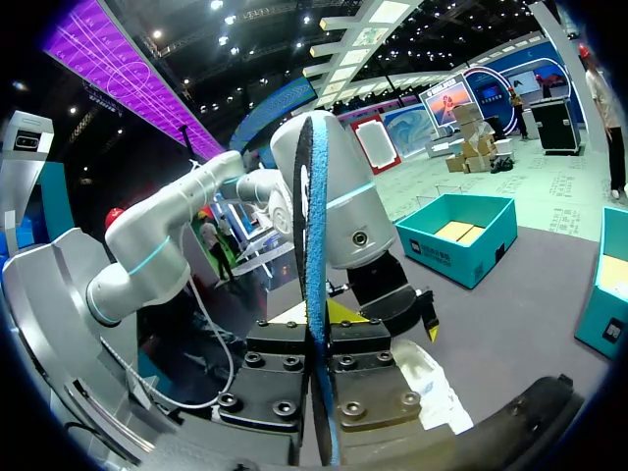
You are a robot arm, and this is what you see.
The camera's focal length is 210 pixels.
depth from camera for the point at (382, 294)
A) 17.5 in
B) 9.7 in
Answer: B)
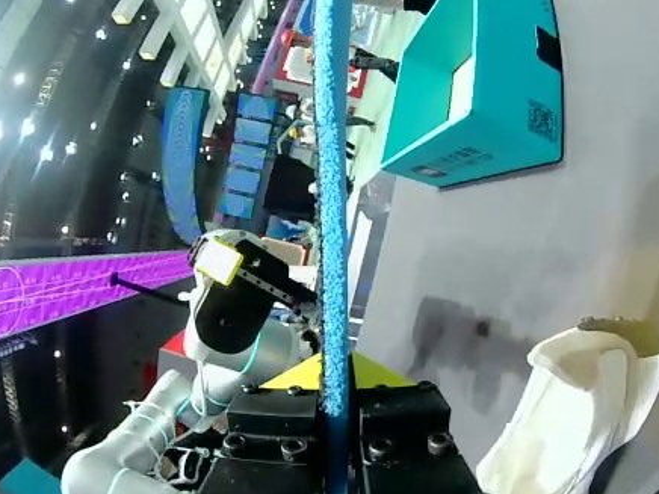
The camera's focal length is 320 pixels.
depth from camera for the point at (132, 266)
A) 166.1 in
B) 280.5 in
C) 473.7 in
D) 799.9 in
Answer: B)
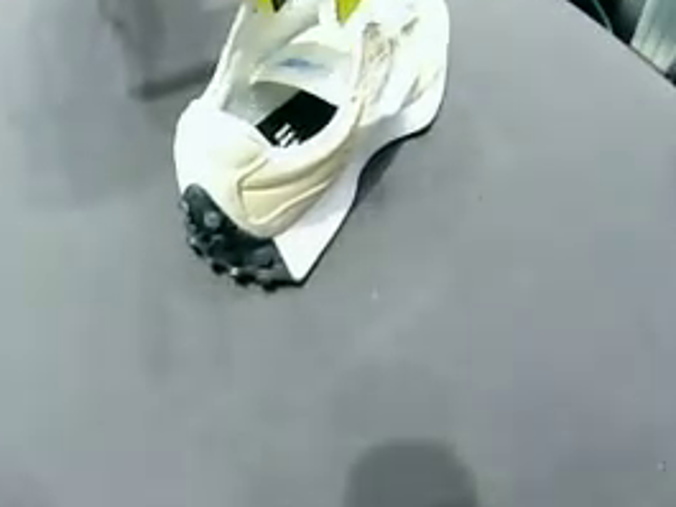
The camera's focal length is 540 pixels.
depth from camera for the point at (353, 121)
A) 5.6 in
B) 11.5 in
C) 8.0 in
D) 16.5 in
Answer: B)
